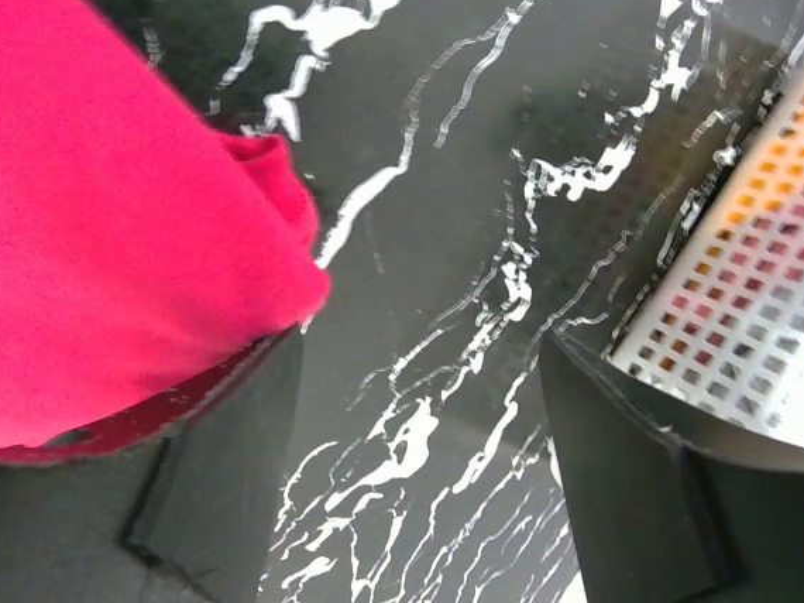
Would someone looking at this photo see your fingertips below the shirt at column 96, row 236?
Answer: Yes.
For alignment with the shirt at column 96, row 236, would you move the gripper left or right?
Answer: Left.
